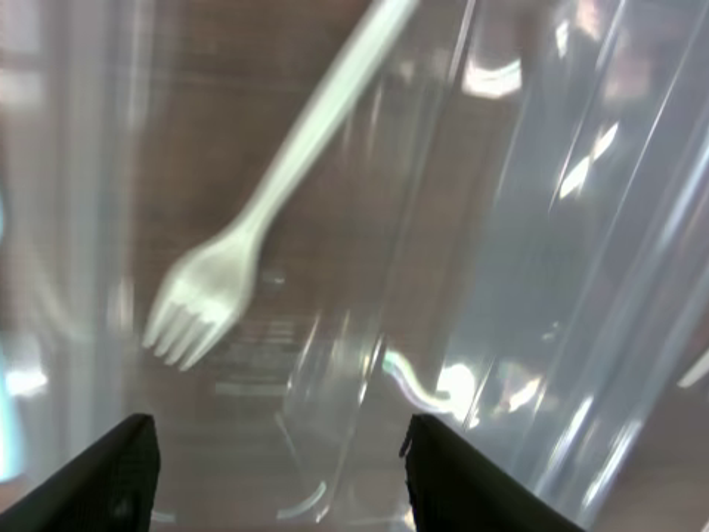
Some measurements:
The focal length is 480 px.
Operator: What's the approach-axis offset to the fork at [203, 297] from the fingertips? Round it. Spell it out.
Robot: four inches
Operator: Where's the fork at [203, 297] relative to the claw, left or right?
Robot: left
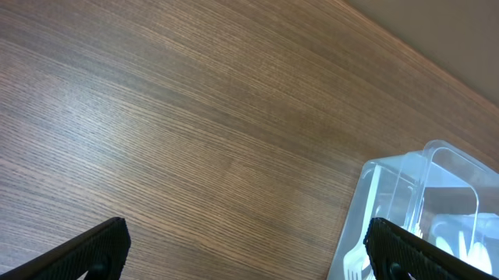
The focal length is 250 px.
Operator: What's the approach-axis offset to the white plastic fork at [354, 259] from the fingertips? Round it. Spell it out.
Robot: six inches
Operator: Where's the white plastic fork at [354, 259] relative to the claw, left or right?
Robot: right
